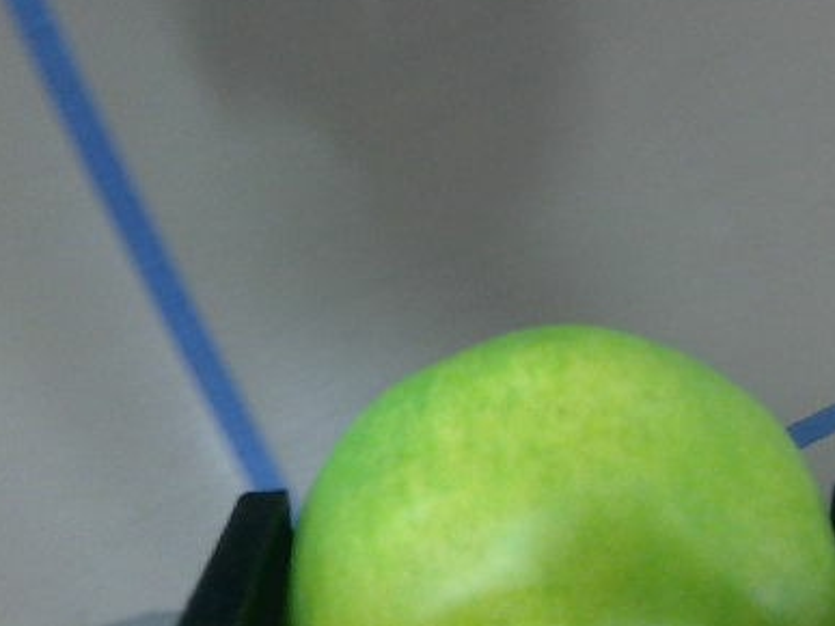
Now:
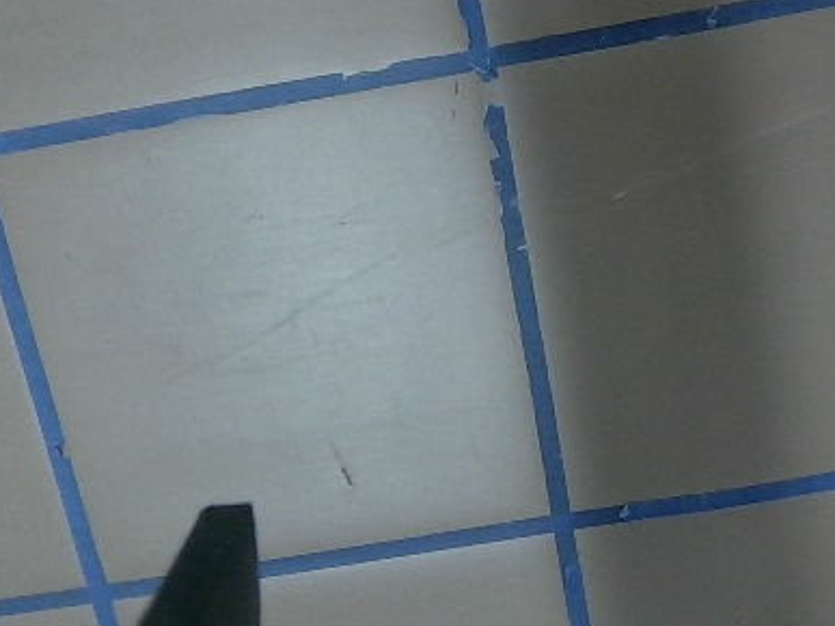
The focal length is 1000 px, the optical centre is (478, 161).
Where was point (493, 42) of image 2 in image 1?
out of view
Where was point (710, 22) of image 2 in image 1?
out of view
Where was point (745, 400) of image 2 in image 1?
out of view
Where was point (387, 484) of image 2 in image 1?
out of view
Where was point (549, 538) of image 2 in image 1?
out of view
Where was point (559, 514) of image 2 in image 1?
out of view
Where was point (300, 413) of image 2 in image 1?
out of view
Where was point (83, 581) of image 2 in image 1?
out of view
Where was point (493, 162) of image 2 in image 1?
out of view
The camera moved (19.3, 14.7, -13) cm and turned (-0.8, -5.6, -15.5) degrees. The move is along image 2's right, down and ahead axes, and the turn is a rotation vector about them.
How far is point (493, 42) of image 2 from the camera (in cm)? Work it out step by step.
In image 1: out of view, so can't triangulate
Depth ≈ 44.6 cm
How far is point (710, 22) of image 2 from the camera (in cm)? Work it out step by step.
In image 1: out of view, so can't triangulate
Depth ≈ 44.4 cm
